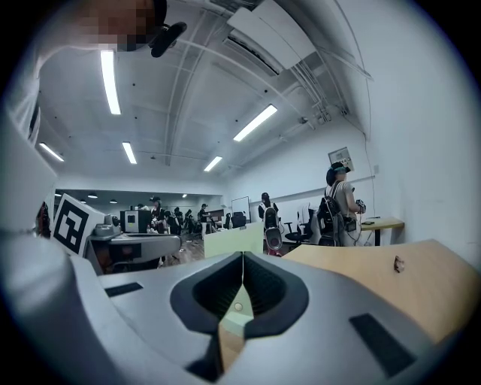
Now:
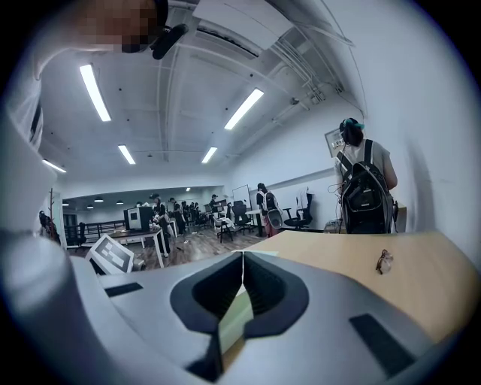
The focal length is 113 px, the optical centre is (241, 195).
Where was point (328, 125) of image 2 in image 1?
[331, 145]
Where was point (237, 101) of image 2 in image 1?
[247, 115]
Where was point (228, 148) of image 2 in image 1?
[232, 159]
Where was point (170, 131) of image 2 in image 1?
[177, 135]
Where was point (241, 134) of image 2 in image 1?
[246, 147]
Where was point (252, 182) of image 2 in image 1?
[253, 194]
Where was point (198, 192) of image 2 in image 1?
[194, 200]
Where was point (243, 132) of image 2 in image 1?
[248, 145]
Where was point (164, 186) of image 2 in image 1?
[161, 190]
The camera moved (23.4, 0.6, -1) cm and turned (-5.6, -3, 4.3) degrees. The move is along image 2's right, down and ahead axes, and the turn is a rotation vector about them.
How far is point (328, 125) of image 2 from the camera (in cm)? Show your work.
Same point in image 1: (331, 145)
Lens distortion: too large to triangulate
Depth: about 192.4 cm
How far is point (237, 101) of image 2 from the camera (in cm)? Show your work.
Same point in image 1: (247, 115)
Lens distortion: too large to triangulate
Depth: about 233.3 cm
